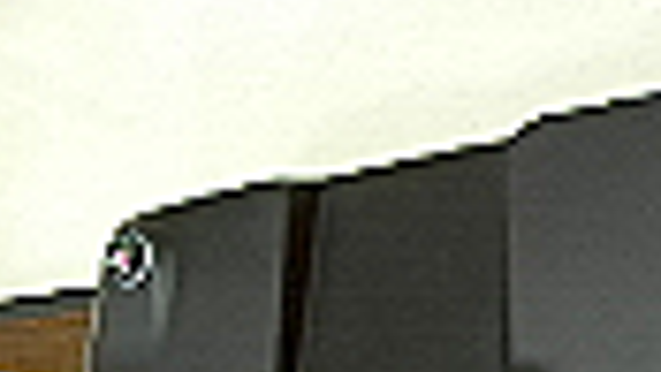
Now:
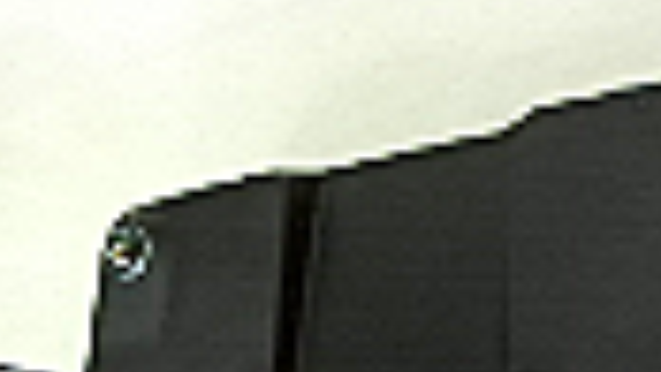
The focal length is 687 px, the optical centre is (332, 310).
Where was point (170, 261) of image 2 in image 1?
[172, 269]
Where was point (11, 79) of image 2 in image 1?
[14, 88]
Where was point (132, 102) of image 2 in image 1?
[135, 110]
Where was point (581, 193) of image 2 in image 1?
[584, 201]
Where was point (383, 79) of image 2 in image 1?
[385, 88]
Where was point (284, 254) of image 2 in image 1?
[287, 261]
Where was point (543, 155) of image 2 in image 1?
[545, 163]
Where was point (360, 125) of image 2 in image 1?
[363, 133]
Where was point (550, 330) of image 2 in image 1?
[553, 338]
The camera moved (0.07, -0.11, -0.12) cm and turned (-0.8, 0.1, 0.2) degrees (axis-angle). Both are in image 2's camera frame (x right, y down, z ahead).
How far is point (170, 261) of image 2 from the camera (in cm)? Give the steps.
In image 1: (172, 269)
Lens distortion: small
With the camera's turn undone = (172, 269) rotated by (0.8, -0.1, -0.2) degrees = (170, 260)
Parallax in y = 260 − 261 = -1 px, too small to triangulate
Depth ≈ 64.7 cm
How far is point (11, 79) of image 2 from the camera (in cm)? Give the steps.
In image 1: (14, 88)
Lens distortion: small
With the camera's turn undone = (14, 88) rotated by (0.8, -0.1, -0.2) degrees = (10, 78)
Parallax in x = 10 − 11 = -1 px, too small to triangulate
Depth ≈ 127.0 cm
